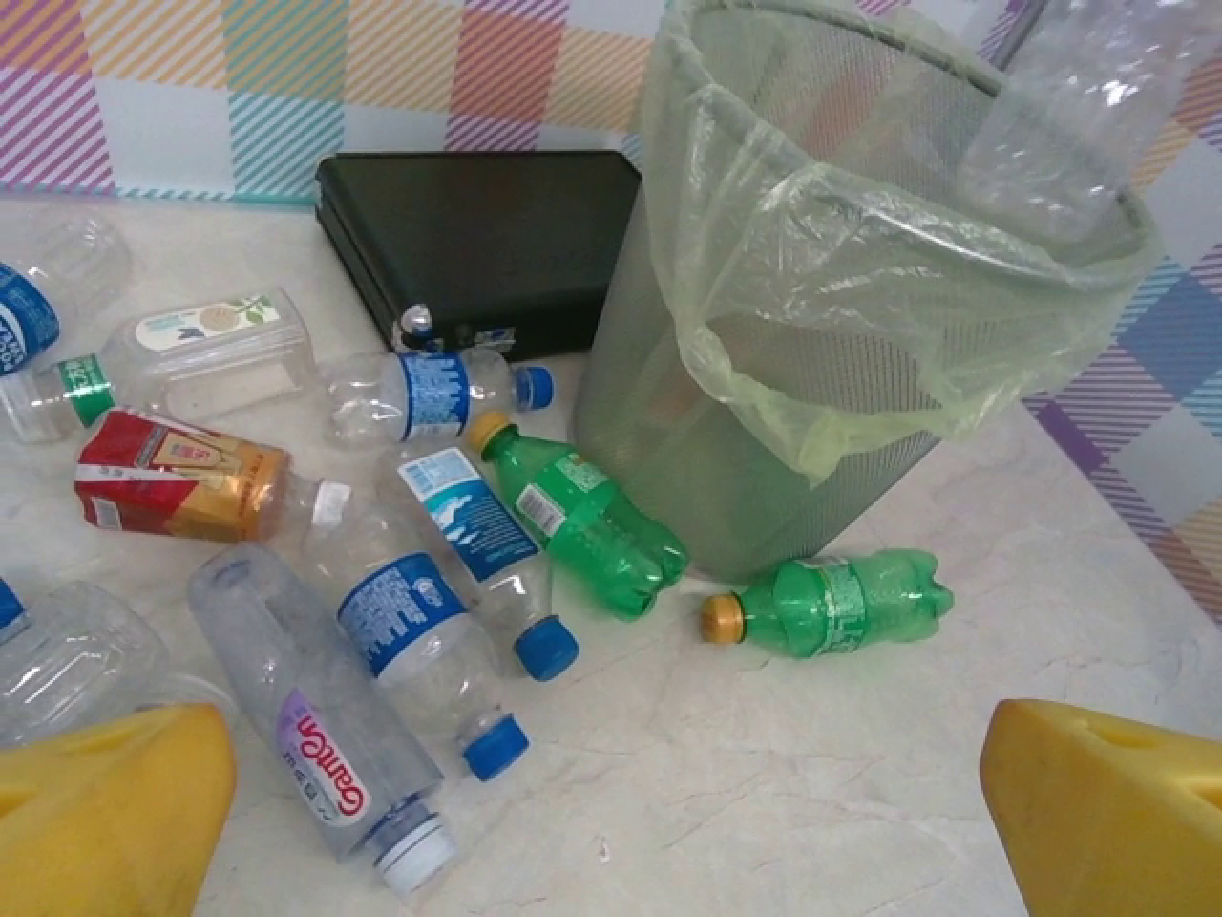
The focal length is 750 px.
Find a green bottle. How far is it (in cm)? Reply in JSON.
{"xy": [625, 554], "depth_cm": 44.0}
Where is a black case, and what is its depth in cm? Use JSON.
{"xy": [503, 239], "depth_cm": 57.3}
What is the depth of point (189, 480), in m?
0.38
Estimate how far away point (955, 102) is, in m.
0.46
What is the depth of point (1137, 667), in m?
0.57
